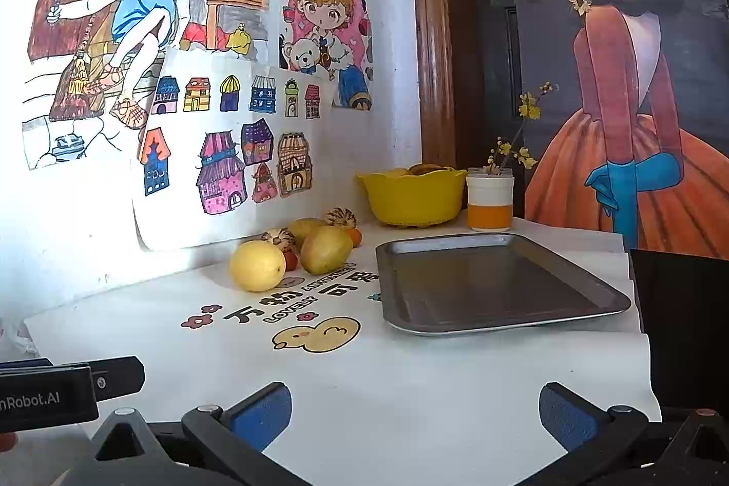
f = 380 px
1. Pick the bigger one in real life: the large yellow fruit at (257, 262) or the yellow bowl at (403, 200).
the yellow bowl
2. In relation to the large yellow fruit at (257, 262), is the yellow bowl at (403, 200) right or left in the image?
right
3. Imagine the robot picked up the yellow bowl at (403, 200) and placed it at the large yellow fruit at (257, 262). Would it have moved the object closer to the camera or farther from the camera?
closer
